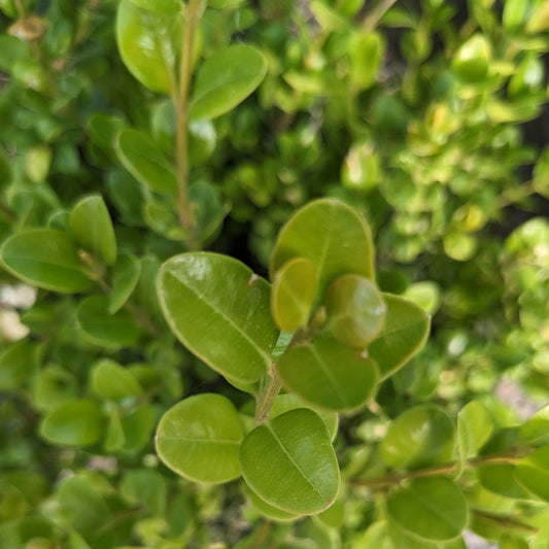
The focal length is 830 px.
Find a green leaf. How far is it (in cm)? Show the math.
Pixel: (219, 312)
Edges: (174, 256), (265, 371)
Span in pixels = √((265 - 174)² + (371 - 256)²) = 147 px
Physical span ≈ 2.2 cm
Depth = focal length · physical span / span in pixels = 830 · 2.2 / 147 = 12.4 cm
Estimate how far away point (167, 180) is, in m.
0.180
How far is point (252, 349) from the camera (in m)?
0.127
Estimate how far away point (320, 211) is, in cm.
11.8
